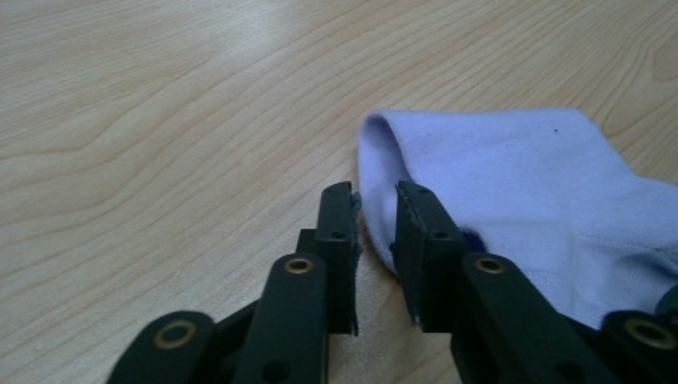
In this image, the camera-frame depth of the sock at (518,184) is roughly 0.10 m.
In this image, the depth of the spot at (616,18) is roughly 0.19 m.
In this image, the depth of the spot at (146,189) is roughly 0.11 m.
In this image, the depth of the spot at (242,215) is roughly 0.11 m.
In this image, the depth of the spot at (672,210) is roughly 0.10 m.
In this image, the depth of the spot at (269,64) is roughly 0.15 m.
